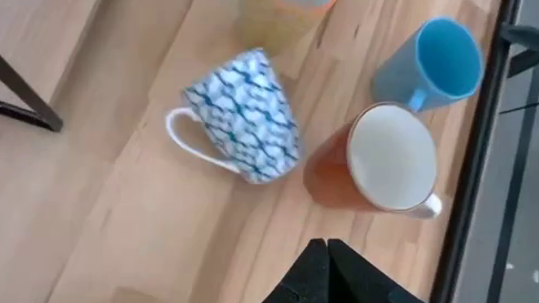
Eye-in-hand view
Operator: If you measured straight from the pale mug @ x=370, y=168 to the patterned blue-and-white mug @ x=240, y=109 with a ruler, what would you get in cm?
Robot: Around 11.7 centimetres, point to point.
Operator: What is the distance between the camera and the pale mug @ x=370, y=168 in cm?
Robot: Looks like 30.1 centimetres.
Operator: What's the camera's distance to the patterned blue-and-white mug @ x=240, y=109 in cm?
Robot: Approximately 28.7 centimetres.
Operator: Let's figure out how wide the pale mug @ x=370, y=168 is. Answer in cm.
Robot: 11.0 centimetres, roughly.
